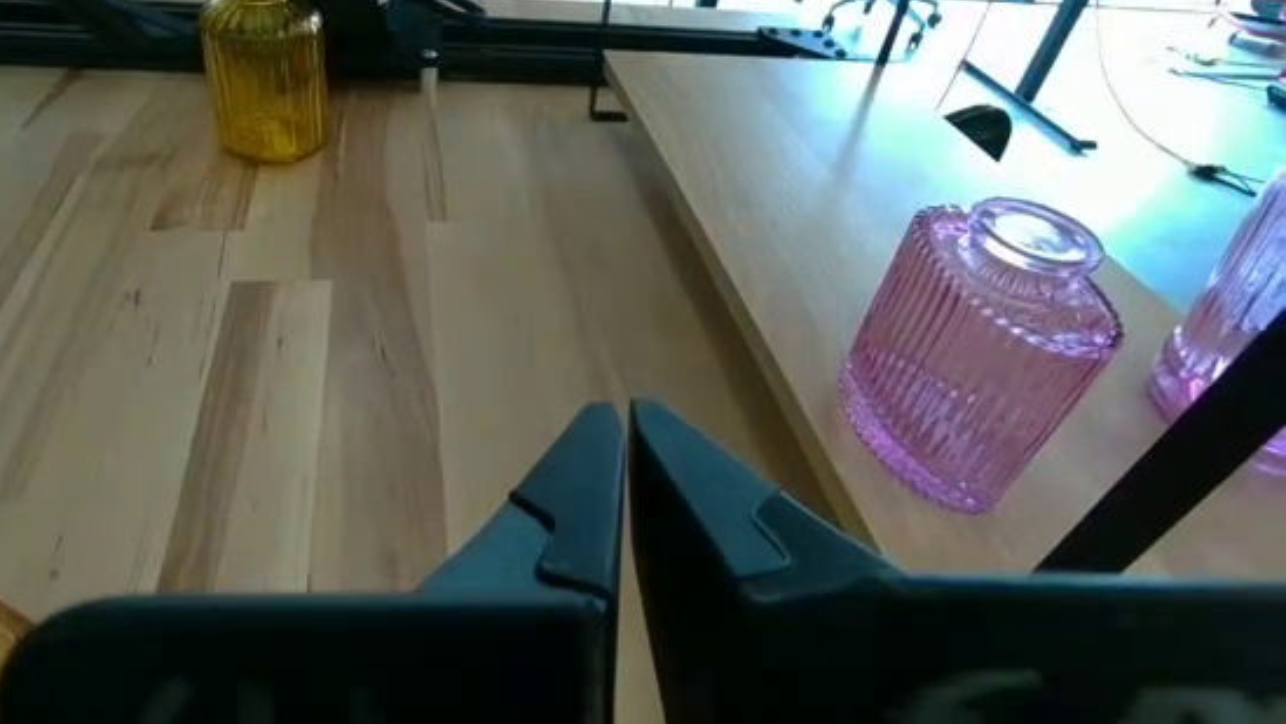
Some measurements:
**Question:** A gripper sweeps horizontally across the image from the left edge to the right edge. Which does it pass first, the yellow vase near <258, 22> or the ribbed pink vase near <992, 336>?
**Answer:** The yellow vase.

**Question:** Starting at the camera, which would the arm touch after the longer straight move, the ribbed pink vase near <992, 336> or the yellow vase near <258, 22>?
**Answer:** The yellow vase.

**Question:** If the ribbed pink vase near <992, 336> were in the middle of the frame, which direction, right or left, would the camera turn to put the yellow vase near <258, 22> there instead?
**Answer:** Left.

**Question:** If this photo were flipped upside down, would the ribbed pink vase near <992, 336> appear above the yellow vase near <258, 22>?
**Answer:** Yes.

